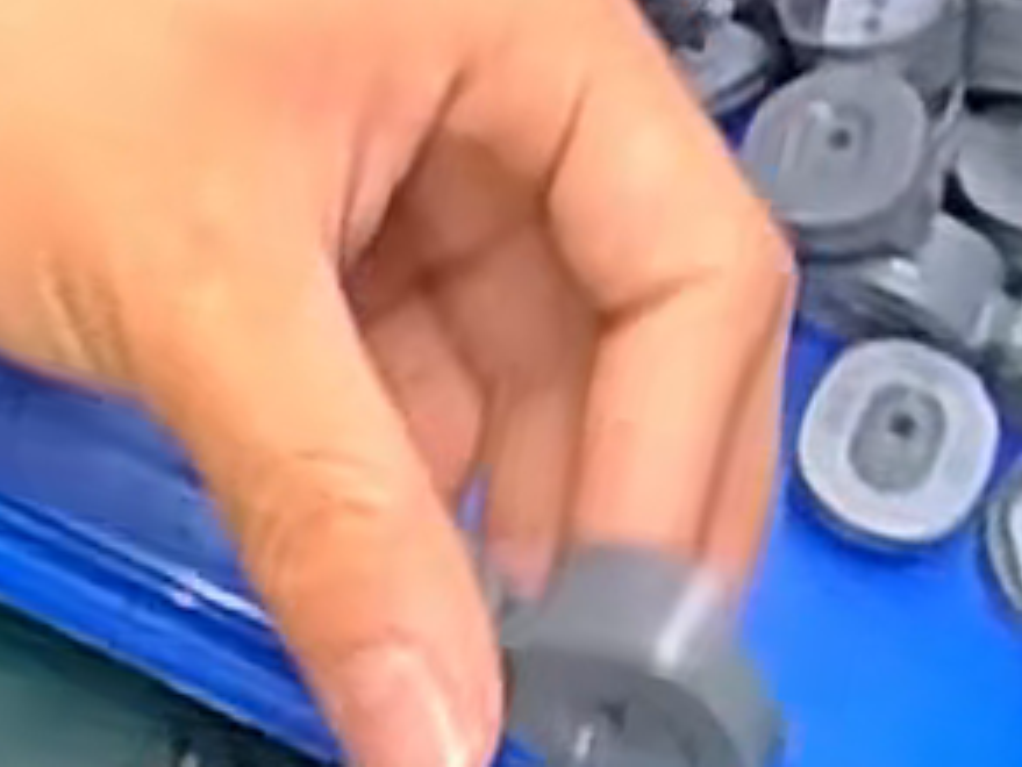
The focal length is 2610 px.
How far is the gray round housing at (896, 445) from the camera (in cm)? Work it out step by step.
Edges: (896, 339), (896, 552)
Real size ~ 2.9 cm
Size in pixels = 552 - 339 = 213 px
Distance from the camera = focal length * real size / size in pixels = 2610 * 2.9 / 213 = 35.5 cm
